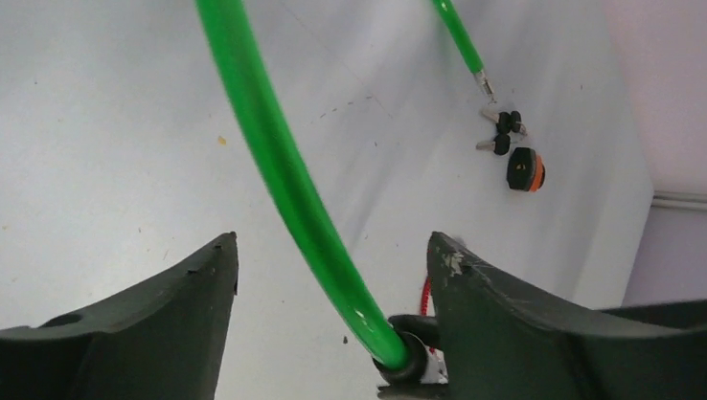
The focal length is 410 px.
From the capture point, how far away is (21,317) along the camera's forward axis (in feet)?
0.60

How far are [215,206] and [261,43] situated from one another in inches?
3.99

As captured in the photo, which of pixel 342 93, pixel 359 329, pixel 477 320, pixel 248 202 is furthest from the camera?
pixel 342 93

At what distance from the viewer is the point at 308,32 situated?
0.27 metres

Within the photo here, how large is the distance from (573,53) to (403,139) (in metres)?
0.34

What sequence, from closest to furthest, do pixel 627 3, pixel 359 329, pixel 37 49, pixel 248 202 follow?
1. pixel 359 329
2. pixel 37 49
3. pixel 248 202
4. pixel 627 3

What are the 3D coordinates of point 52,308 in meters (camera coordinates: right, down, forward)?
(-0.143, 0.052, 0.189)

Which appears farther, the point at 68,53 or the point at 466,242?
the point at 466,242

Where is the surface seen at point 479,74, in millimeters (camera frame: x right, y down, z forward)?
(120, -121, 397)

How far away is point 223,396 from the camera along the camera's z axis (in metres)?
0.26

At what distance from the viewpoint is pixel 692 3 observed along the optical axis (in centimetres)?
53.4

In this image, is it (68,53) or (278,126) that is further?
(68,53)

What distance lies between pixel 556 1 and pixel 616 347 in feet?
1.78

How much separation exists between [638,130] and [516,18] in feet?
1.50

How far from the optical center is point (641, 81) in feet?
2.17

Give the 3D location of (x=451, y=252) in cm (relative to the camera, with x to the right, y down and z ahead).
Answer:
(2.8, 1.5, 12.1)

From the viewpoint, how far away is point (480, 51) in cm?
39.5

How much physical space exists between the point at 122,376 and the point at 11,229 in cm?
15.7

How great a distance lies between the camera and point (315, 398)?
0.31 m

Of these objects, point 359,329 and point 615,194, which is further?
point 615,194

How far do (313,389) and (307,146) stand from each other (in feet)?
0.58

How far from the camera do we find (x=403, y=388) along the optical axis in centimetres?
16.1

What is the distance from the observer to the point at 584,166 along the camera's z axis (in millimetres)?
592
